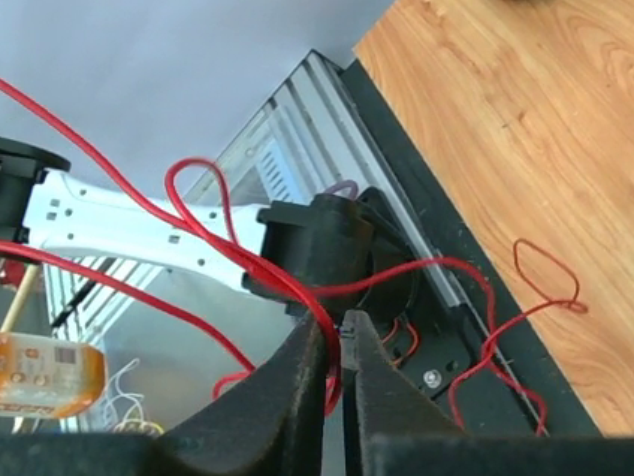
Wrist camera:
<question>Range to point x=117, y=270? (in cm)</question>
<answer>89.5</answer>
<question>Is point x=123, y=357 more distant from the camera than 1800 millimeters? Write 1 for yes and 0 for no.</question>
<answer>0</answer>
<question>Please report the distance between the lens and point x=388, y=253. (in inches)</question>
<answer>19.8</answer>
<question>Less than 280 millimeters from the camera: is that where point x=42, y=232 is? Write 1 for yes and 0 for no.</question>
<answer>0</answer>
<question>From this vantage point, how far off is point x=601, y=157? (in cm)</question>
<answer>44.9</answer>
